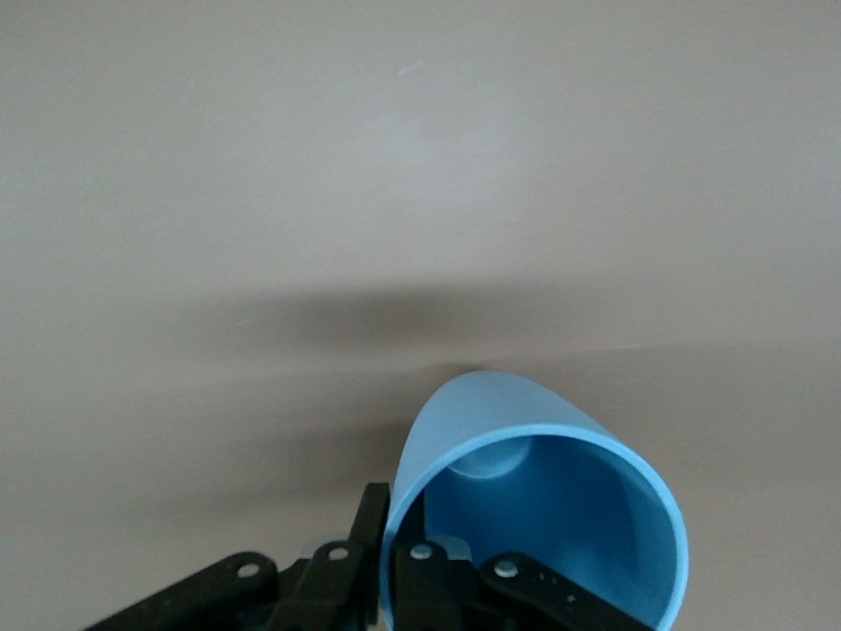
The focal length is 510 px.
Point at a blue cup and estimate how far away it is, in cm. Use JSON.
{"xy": [515, 472], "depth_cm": 23.3}
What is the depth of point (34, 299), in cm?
23.5
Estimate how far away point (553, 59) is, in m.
0.226
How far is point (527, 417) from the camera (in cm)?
13.8
